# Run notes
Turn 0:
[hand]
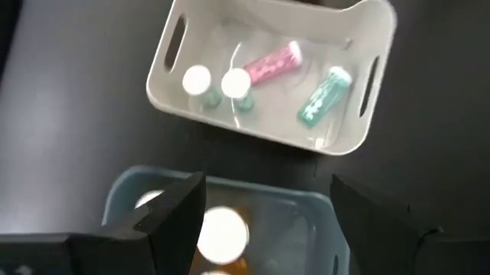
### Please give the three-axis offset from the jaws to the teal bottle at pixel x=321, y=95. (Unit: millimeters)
68 millimeters right, then 10 millimeters up, then 166 millimeters forward

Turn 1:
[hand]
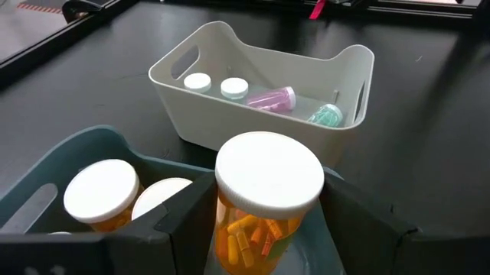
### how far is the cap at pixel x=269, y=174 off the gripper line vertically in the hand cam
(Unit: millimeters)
10 millimeters up

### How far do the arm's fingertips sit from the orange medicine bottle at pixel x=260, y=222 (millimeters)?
23 millimeters

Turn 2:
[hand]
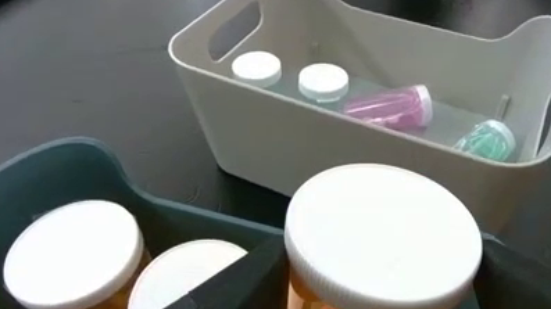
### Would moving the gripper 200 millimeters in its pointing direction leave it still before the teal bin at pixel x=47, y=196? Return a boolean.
False

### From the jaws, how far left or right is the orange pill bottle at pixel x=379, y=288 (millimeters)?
3 millimeters left

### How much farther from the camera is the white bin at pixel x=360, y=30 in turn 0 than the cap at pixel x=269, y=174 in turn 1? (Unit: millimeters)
143 millimeters

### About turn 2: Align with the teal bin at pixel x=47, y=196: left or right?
Left

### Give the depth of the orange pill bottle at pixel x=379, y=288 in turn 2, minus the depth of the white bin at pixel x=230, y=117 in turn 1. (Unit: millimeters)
-126 millimeters

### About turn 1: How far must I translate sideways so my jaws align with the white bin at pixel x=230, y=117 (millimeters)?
25 millimeters left

